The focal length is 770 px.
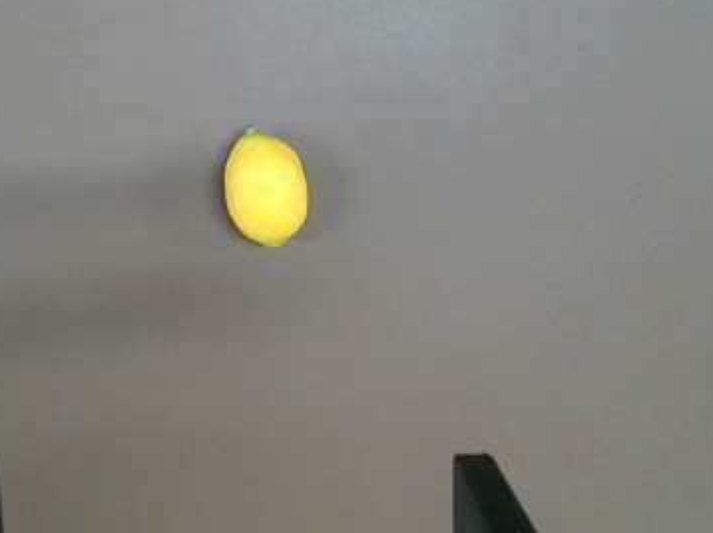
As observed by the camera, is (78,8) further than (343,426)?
No

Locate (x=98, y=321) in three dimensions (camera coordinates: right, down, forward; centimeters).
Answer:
(-20.9, 4.4, 61.5)

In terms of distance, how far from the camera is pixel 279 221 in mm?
558

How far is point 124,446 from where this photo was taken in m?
0.644

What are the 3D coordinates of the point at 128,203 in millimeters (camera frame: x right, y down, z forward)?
(-181, -49, 595)

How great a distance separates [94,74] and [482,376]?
398mm

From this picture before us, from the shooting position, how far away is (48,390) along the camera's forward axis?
62.4 centimetres

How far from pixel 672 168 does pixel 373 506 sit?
0.373 m

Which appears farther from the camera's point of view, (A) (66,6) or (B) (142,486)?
(B) (142,486)

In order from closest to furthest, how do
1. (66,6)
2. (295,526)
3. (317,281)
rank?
(66,6)
(317,281)
(295,526)

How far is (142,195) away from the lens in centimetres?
59.5

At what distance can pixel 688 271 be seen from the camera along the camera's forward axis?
662mm

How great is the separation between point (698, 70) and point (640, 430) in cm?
30.2

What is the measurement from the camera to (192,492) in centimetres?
66.0

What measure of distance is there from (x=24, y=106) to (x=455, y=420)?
1.421 ft

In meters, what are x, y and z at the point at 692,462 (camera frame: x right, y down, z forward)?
(0.283, 0.165, 0.705)

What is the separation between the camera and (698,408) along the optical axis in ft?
2.275

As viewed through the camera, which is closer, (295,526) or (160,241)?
(160,241)

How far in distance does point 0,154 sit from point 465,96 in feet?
1.203

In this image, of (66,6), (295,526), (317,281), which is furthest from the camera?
(295,526)

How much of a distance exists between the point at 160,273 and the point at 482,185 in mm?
267

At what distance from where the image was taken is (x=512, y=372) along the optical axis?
667mm

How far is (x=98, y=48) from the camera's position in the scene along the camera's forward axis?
0.562 m
